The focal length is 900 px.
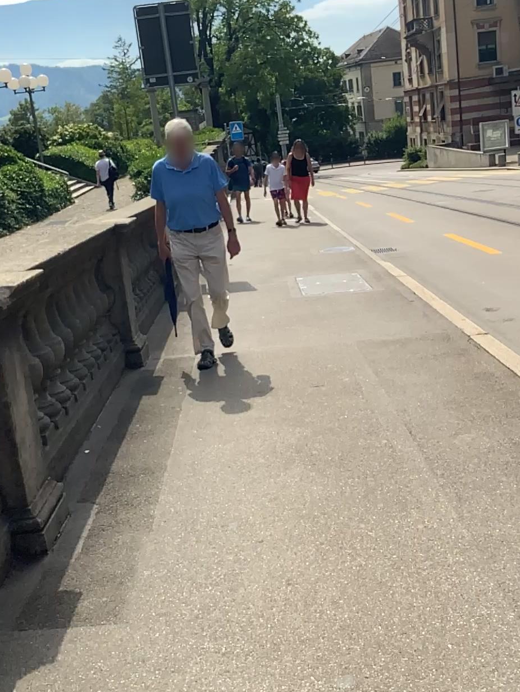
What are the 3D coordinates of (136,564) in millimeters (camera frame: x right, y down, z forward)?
(-448, 793, 3302)

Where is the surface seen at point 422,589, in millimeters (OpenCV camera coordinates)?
(532, 797, 2941)

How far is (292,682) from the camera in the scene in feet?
8.20

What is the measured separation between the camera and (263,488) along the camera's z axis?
3.92 m

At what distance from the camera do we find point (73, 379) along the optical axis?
4945mm

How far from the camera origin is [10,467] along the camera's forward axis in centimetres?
351

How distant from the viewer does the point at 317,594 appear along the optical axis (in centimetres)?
298

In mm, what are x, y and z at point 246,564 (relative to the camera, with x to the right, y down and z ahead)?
(-49, 780, 3231)

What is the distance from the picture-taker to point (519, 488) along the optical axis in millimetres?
3660

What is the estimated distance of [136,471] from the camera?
4252 millimetres

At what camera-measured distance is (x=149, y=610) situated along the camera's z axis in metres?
2.96

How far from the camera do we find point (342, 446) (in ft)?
14.3
